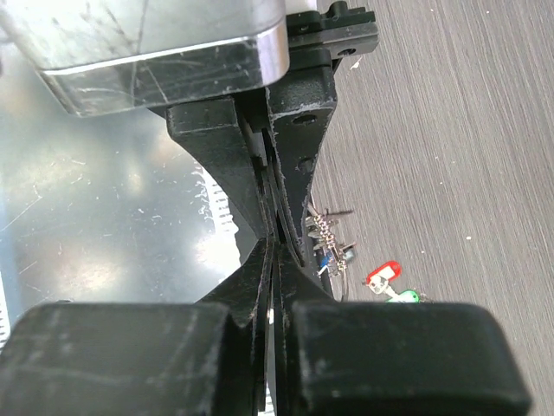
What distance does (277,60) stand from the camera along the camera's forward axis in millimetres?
67

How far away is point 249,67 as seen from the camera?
6.5cm

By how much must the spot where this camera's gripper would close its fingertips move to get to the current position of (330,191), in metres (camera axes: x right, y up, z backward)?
(0.073, 0.039, -0.311)

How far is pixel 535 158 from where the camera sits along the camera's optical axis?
43.7cm

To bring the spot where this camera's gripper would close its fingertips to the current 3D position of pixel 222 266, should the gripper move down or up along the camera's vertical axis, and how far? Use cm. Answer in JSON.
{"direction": "down", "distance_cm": 6.3}

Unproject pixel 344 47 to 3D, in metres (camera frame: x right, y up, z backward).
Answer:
(0.020, 0.048, -0.101)

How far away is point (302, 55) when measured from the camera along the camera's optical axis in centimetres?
9.7

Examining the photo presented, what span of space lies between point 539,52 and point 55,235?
2.344 feet

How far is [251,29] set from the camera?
0.060m

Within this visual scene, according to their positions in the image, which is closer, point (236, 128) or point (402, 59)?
point (236, 128)

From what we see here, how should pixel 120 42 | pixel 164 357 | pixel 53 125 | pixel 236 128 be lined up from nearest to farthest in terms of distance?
pixel 164 357
pixel 120 42
pixel 236 128
pixel 53 125

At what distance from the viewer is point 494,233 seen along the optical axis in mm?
438

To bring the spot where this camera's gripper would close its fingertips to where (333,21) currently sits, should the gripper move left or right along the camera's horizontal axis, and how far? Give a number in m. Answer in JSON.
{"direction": "right", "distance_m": 0.019}

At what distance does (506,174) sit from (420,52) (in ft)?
0.653

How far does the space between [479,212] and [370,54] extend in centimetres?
25.8

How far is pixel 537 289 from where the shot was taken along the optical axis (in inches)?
16.94

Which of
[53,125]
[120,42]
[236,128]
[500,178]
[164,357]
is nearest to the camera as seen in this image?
[164,357]

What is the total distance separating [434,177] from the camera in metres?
0.448

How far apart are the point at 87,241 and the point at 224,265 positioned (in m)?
0.205

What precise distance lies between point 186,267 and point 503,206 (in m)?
0.431

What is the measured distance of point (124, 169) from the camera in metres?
0.486

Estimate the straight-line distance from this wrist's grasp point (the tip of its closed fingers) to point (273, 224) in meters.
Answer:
0.015

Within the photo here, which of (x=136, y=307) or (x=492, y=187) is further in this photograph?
(x=492, y=187)

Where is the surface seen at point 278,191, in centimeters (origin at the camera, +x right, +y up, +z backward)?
(0.0, 0.7, -14.6)

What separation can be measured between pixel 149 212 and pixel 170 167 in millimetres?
70

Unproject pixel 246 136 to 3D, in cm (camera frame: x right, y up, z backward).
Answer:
(-1.1, 2.4, -11.3)
